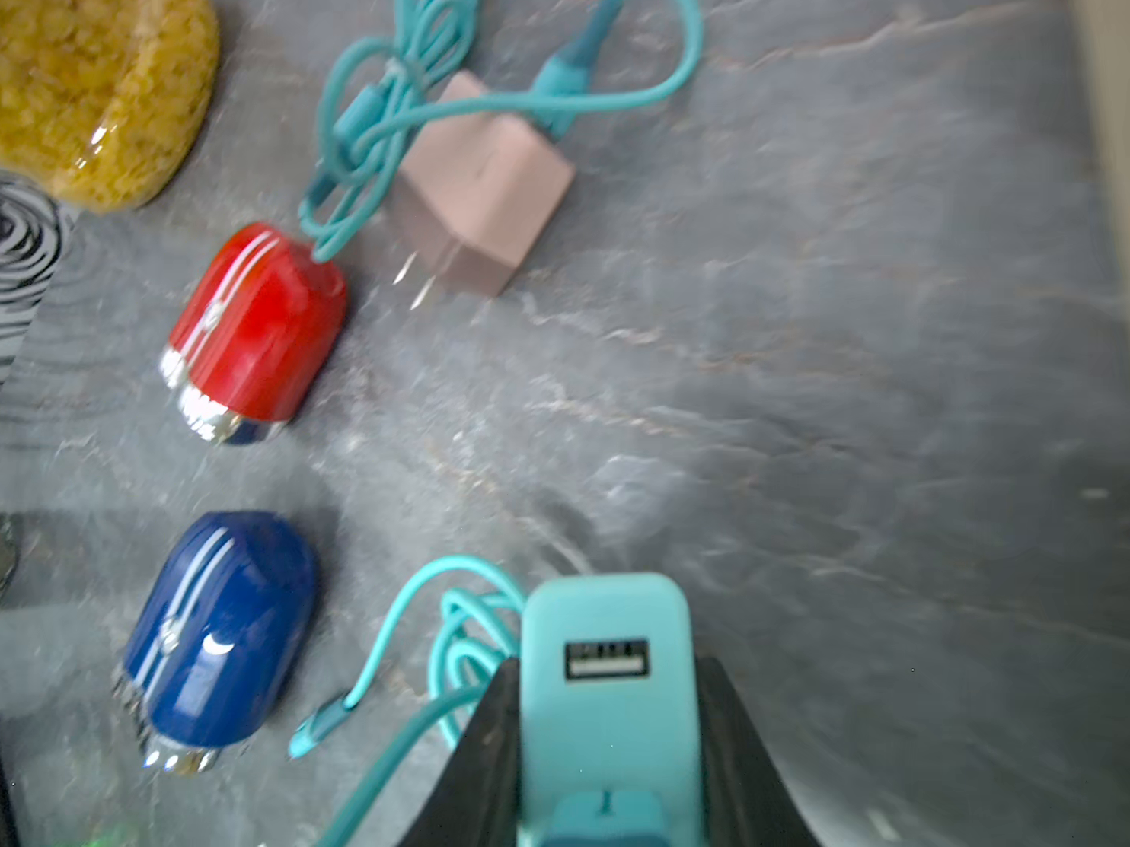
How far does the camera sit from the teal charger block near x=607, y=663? 3 inches
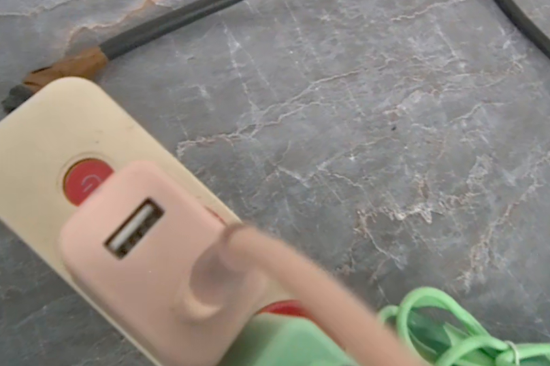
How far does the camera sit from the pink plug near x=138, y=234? 4 inches
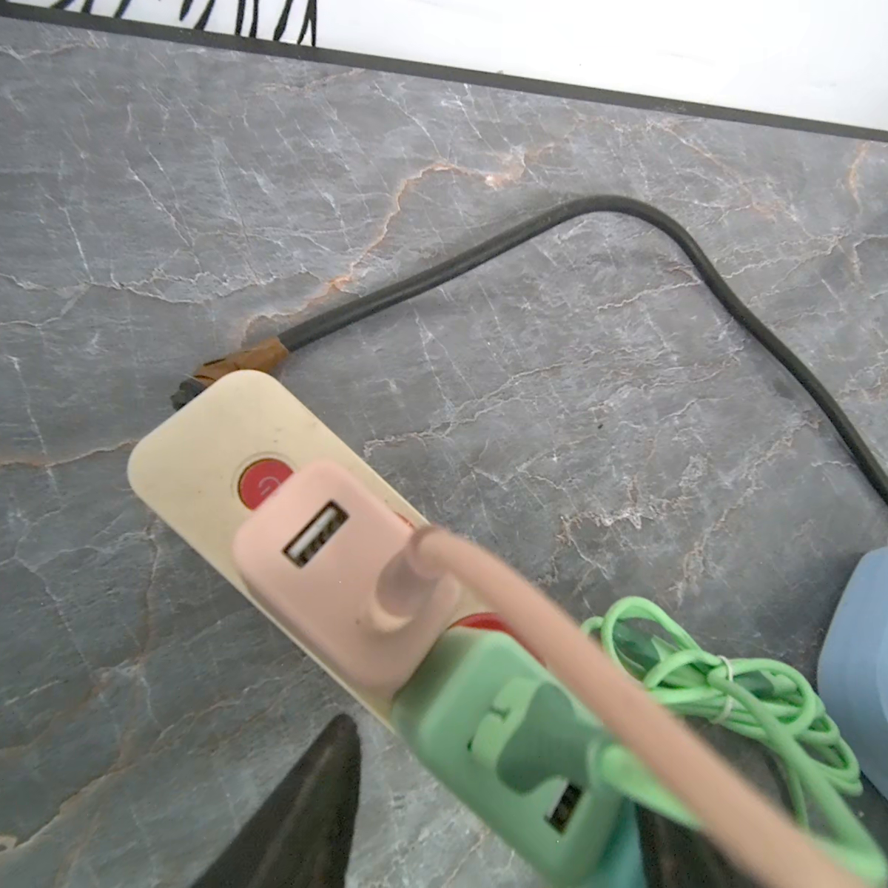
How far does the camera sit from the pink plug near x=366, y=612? 4 inches
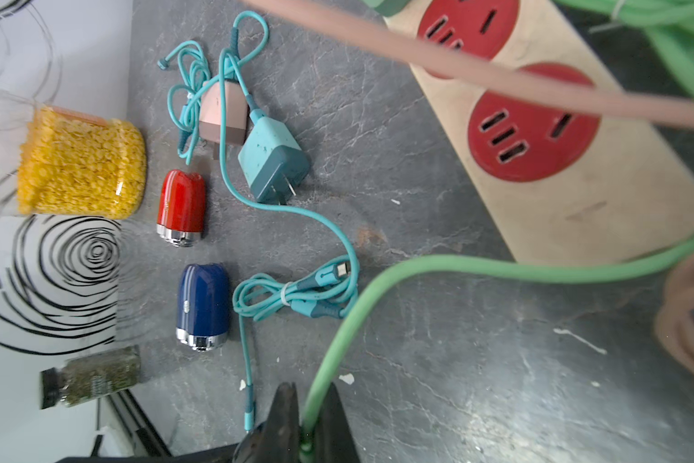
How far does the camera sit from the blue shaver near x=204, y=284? 10 inches
